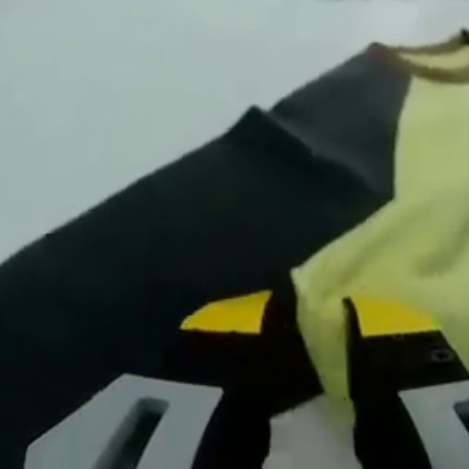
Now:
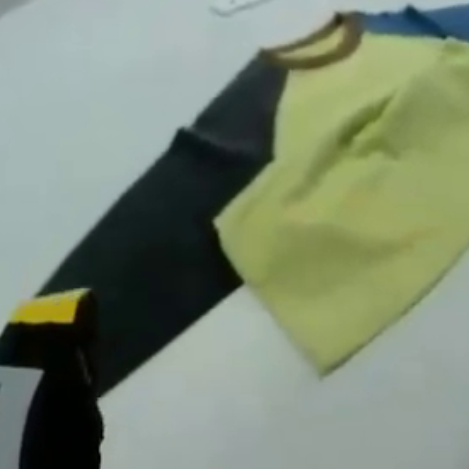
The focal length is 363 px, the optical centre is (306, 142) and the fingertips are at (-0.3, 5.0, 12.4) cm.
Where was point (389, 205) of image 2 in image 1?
out of view
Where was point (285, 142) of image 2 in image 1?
[408, 168]
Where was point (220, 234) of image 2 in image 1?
[303, 297]
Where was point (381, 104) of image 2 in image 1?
out of view
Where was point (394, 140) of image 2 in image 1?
out of view
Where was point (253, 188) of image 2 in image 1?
[363, 231]
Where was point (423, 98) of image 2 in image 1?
out of view
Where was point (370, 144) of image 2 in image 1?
out of view
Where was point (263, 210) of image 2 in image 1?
[383, 271]
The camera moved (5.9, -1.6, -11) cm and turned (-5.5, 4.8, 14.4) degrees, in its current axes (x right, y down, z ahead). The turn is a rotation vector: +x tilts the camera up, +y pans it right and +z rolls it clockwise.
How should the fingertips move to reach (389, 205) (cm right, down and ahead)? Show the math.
Same point in image 1: out of view, so can't triangulate
Depth ≈ 26.2 cm
Right of the camera ≈ 6.2 cm
Down from the camera ≈ 4.7 cm
From the fingertips = (right, down, depth) − fingertips = (6.2, 4.7, 26.2) − (-0.3, 5.0, 12.4) = (6.5, -0.3, 13.8) cm
Between the fingers? no
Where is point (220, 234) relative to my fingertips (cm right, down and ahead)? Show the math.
Same point in image 1: (303, 297)
Lens distortion: noticeable, but triangulation still works here
With the camera's turn undone = (303, 297) rotated by (5.5, -4.8, -14.4) degrees = (307, 257)
Disparity in x = 307 − 220 = 87 px
Pixels from centre = 307 − 306 = 1 px
Depth = (focal length × move right − pixels from centre × move ahead) / disparity = (363 × 5.9 − 1 × (-11)) / 87 = (2141.7 − (-11)) / 87 = 2152.7 / 87 = 24.7 cm
Right of the camera ≈ -6.1 cm
Down from the camera ≈ 6.5 cm
From the fingertips = (right, down, depth) − fingertips = (-6.1, 6.5, 24.7) − (-0.3, 5.0, 12.4) = (-5.8, 1.5, 12.3) cm
Between the fingers? no
